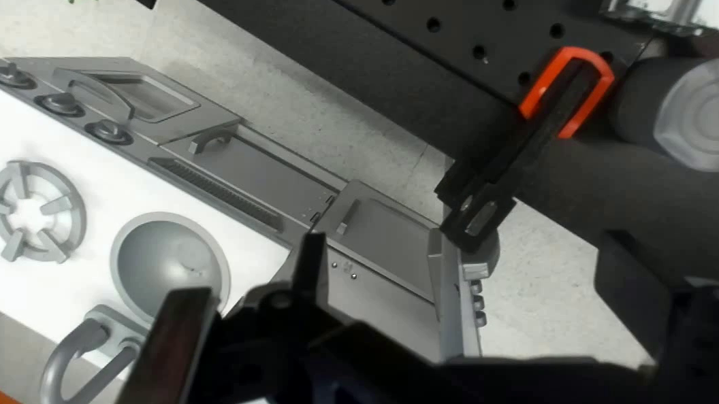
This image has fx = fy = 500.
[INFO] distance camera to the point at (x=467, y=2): 0.243 meters
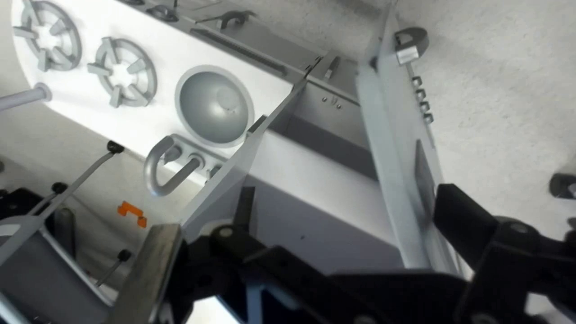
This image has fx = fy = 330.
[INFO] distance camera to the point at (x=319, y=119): 0.638 meters
